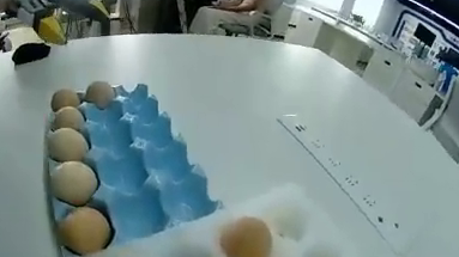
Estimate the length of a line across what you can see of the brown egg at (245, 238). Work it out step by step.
True size: about 4.2 cm
Edges: (221, 230), (271, 248)
Size in pixels = sqrt((271 - 221)^2 + (248 - 230)^2) = 53 px
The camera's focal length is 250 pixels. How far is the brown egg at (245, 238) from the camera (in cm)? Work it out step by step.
Distance = focal length * true size / size in pixels = 250 * 4.2 / 53 = 19.8 cm
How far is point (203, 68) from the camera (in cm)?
51.0
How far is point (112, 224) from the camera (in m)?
0.181
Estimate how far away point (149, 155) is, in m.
0.242
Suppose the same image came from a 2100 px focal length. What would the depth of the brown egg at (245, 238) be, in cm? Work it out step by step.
Distance = focal length * true size / size in pixels = 2100 * 4.2 / 53 = 166.4 cm
